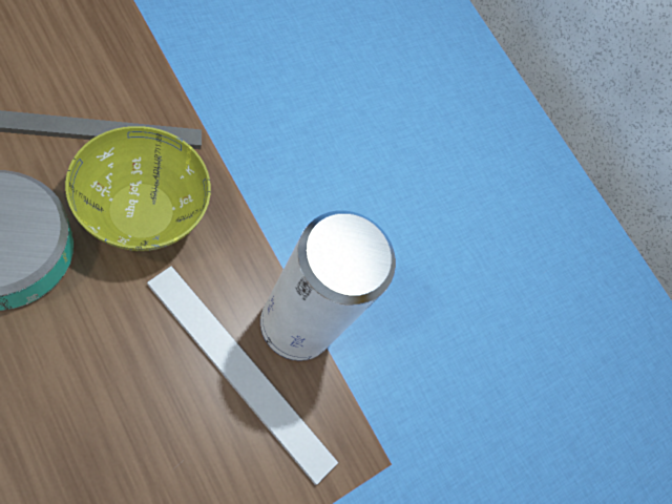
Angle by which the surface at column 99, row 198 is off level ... 49°
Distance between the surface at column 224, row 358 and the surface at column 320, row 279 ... 134 mm
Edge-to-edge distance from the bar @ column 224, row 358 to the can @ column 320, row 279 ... 16 mm
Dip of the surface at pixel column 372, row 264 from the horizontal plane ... 0°
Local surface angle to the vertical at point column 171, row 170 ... 37°
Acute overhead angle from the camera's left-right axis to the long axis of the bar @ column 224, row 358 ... 47°
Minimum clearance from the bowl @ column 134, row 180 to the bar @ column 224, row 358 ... 18 mm
